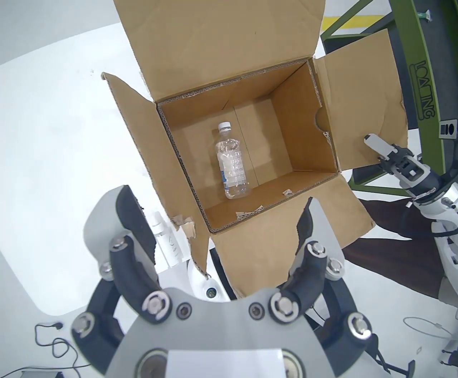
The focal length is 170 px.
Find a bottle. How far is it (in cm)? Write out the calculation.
Pixel: (231, 169)
Opposite edges: (222, 122), (238, 197)
Size in pixels = √((238 - 222)² + (197 - 122)²) = 77 px
True size ≈ 18.1 cm
Distance from the camera = focal length · true size / size in pixels = 170 · 18.1 / 77 = 40.0 cm
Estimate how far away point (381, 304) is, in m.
1.545
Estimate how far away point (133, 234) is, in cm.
8.6
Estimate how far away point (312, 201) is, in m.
0.115
